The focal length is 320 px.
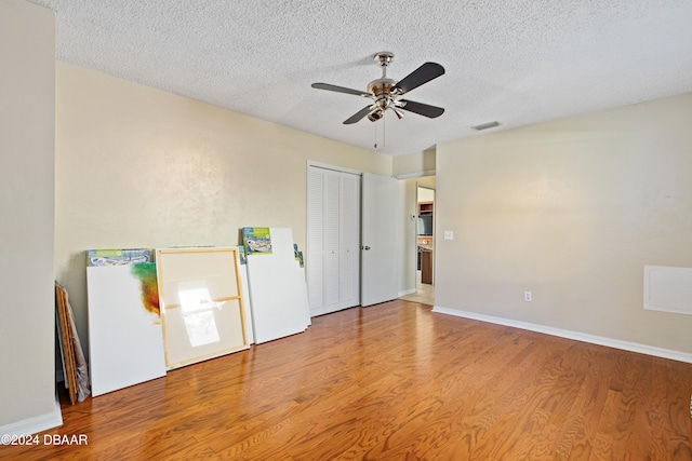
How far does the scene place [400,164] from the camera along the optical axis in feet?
18.4

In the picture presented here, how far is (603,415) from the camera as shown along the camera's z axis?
211 centimetres

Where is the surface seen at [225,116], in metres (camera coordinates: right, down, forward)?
(-1.35, -1.29, 3.54)

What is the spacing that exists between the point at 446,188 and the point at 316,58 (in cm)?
293

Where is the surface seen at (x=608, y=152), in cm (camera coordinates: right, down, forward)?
(284, -84, 342)

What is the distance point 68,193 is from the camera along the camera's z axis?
258cm

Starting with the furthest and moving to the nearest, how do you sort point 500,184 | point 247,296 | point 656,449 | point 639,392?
point 500,184
point 247,296
point 639,392
point 656,449

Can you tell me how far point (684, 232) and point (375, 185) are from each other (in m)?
3.60

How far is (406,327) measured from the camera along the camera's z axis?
13.1 ft

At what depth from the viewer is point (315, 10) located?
75.8 inches

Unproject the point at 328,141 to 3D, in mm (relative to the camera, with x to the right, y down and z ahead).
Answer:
(-261, -1298, 4617)

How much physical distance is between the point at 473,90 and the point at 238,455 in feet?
11.0

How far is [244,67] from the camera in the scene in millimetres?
2619

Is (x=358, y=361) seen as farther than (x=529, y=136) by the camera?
No

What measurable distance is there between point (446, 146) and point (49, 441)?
4.98 metres

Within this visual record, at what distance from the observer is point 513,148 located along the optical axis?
4078 millimetres

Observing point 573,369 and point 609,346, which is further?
point 609,346

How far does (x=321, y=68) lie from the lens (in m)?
2.61

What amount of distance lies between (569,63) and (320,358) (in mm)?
3278

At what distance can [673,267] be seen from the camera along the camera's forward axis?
3.08m

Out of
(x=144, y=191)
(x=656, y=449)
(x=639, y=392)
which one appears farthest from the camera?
(x=144, y=191)

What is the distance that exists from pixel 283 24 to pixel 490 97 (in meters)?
2.14

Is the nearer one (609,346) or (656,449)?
(656,449)
